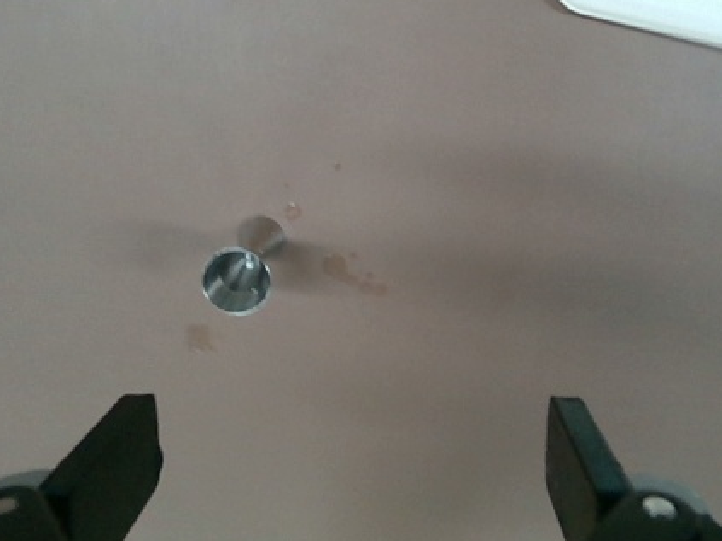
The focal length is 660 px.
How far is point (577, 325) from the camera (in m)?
0.593
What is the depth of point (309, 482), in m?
0.607
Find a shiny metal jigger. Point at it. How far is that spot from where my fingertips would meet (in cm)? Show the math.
Where the fingertips would meet: at (353, 436), depth ≈ 16.4 cm
Shiny metal jigger: at (236, 273), depth ≈ 46.7 cm
Forward = object depth - fingertip depth = 46.7 - 16.4 = 30.3 cm
Right of the fingertips ≈ -10.1 cm
Down from the fingertips ≈ -0.1 cm
Straight-line distance = sqrt(forward^2 + right^2 + down^2) = sqrt(30.3^2 + (-10.1)^2 + (-0.1)^2) = 31.9 cm
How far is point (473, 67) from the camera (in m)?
0.550
